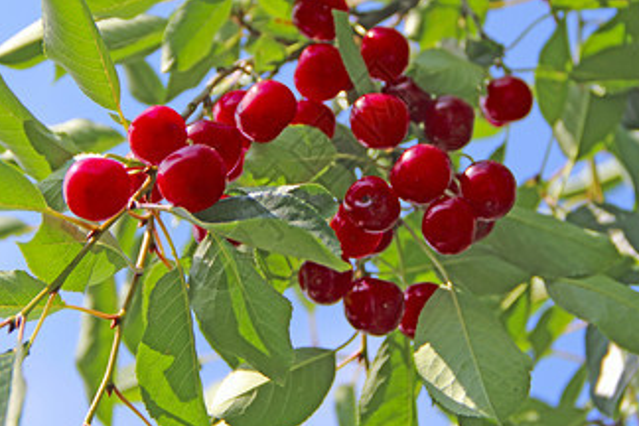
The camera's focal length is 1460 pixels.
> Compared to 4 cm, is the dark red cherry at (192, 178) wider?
no
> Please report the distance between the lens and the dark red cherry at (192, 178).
40.7 cm
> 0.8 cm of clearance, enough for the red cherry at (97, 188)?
no
